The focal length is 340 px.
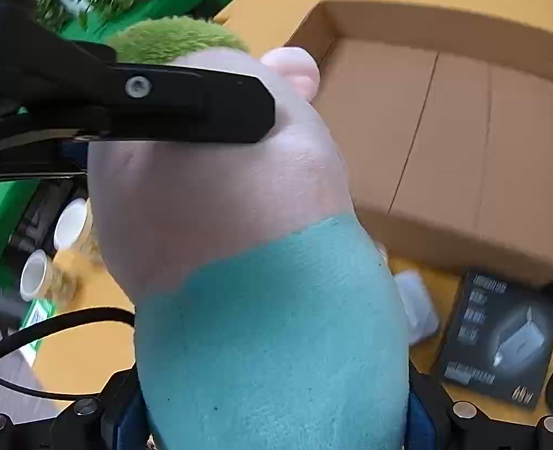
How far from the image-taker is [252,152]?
79 millimetres

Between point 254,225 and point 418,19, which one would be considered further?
point 418,19

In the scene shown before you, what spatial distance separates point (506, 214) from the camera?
27.4 cm

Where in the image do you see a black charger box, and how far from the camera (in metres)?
(502,337), 0.214 metres

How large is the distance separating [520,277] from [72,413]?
299 mm

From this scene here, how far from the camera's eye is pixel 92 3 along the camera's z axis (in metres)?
0.826

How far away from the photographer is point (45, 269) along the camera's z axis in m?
0.372

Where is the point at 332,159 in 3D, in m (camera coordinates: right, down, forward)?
(0.015, -0.018, 0.089)

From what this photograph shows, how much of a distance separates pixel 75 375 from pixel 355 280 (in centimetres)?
42.6

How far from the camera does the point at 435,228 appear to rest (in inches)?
9.11

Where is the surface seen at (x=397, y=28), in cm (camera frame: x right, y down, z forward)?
(16.7, -27.5, 38.9)

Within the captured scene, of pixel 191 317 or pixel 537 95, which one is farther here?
pixel 537 95

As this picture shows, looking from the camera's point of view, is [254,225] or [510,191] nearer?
[254,225]

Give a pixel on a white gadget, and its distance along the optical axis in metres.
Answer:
[414,305], 0.266 metres

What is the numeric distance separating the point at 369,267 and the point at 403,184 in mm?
264

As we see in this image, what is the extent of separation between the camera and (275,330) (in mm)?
76

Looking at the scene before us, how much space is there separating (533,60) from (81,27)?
1.497 m

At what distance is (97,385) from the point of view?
33.3 cm

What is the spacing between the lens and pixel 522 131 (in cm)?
30.2
